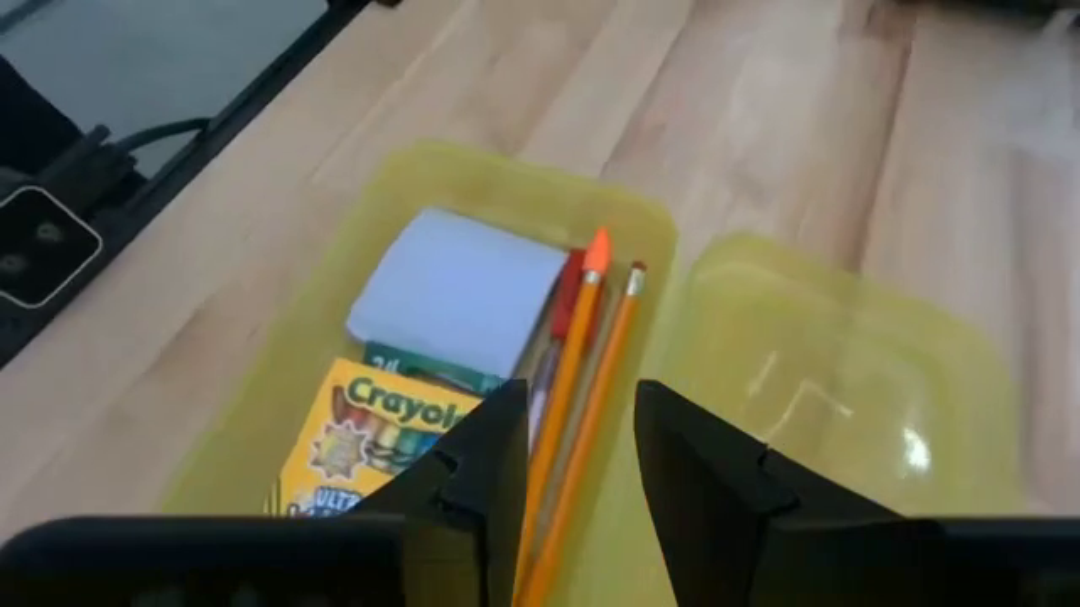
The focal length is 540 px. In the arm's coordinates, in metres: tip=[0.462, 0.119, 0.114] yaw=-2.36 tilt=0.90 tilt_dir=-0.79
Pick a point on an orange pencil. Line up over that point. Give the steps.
Orange pencil: pixel (537, 584)
Going straight down, the gripper lands at: (561, 508)
Offset right in the image: about -0.009 m
Offset up in the image: about -0.026 m
Image right, in the arm's axes = (cos(yaw), sin(yaw)) = (cos(-2.36), sin(-2.36)) = (-0.710, -0.704)
Image up, in the arm's axes = (-sin(yaw), cos(yaw)) = (0.704, -0.710)
Move = offset right * image right + offset up * image up = -0.009 * (-0.710, -0.704) + (-0.026) * (0.704, -0.710) = (-0.012, 0.025) m
Goal = tip + move = (0.462, 0.119) + (-0.012, 0.025) = (0.450, 0.144) m
Distance to move = sqrt((-0.012)^2 + 0.025^2) = 0.028 m
Lined up already (within 0.02 m)? 0.028 >= 0.02, so no
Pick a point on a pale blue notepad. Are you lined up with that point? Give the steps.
Pale blue notepad: pixel (448, 304)
Going straight down, the gripper lands at: (561, 508)
Offset right in the image: about -0.049 m
Offset up in the image: about 0.083 m
Image right, in the arm's axes = (cos(yaw), sin(yaw)) = (cos(-2.36), sin(-2.36)) = (-0.710, -0.704)
Image up, in the arm's axes = (-sin(yaw), cos(yaw)) = (0.704, -0.710)
Move = offset right * image right + offset up * image up = -0.049 * (-0.710, -0.704) + 0.083 * (0.704, -0.710) = (0.093, -0.024) m
Goal = tip + move = (0.462, 0.119) + (0.093, -0.024) = (0.555, 0.095) m
Distance to move = sqrt(0.093^2 + (-0.024)^2) = 0.096 m
Lined up (within 0.02 m)? 0.096 >= 0.02, so no
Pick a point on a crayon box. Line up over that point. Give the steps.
Crayon box: pixel (380, 415)
Going straight down, the gripper lands at: (561, 508)
Offset right in the image: about -0.067 m
Offset up in the image: about 0.026 m
Image right, in the arm's axes = (cos(yaw), sin(yaw)) = (cos(-2.36), sin(-2.36)) = (-0.710, -0.704)
Image up, in the arm's axes = (-sin(yaw), cos(yaw)) = (0.704, -0.710)
Move = offset right * image right + offset up * image up = -0.067 * (-0.710, -0.704) + 0.026 * (0.704, -0.710) = (0.066, 0.029) m
Goal = tip + move = (0.462, 0.119) + (0.066, 0.029) = (0.528, 0.148) m
Distance to move = sqrt(0.066^2 + 0.029^2) = 0.072 m
Lined up already (within 0.02 m)? 0.072 >= 0.02, so no
